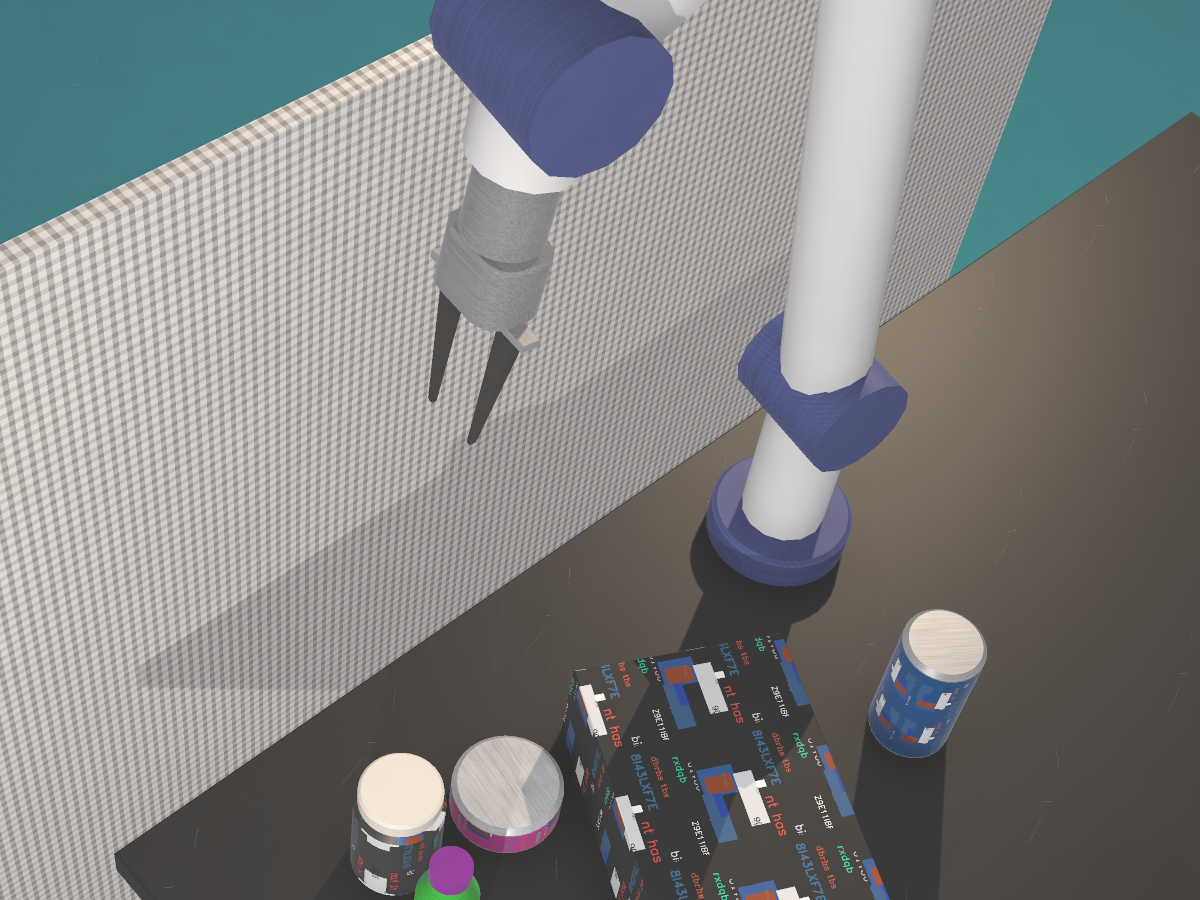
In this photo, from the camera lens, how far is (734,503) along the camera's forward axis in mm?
1670

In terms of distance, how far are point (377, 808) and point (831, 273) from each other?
1.608ft

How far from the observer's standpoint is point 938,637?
1502mm

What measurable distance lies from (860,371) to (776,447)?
0.117 meters

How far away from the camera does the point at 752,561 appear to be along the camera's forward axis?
64.71 inches

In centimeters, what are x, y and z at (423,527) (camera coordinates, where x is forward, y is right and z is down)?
(194.1, -17.4, 7.6)

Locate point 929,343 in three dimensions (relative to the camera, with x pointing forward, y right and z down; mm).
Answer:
(1865, 312, -101)

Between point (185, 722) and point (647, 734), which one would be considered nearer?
point (647, 734)

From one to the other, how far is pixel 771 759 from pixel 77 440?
0.562 metres

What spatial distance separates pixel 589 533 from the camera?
167.5 cm

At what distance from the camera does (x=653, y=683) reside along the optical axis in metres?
1.488

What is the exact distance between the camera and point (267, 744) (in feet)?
6.587

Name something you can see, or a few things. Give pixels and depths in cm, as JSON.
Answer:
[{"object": "jar", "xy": [396, 822], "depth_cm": 136.8}]

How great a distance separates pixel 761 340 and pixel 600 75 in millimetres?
544

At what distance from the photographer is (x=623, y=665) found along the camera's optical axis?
1.495 meters

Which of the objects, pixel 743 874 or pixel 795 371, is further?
pixel 795 371

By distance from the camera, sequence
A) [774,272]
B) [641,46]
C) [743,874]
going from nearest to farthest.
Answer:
[641,46] < [743,874] < [774,272]

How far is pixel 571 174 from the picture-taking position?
3.488ft
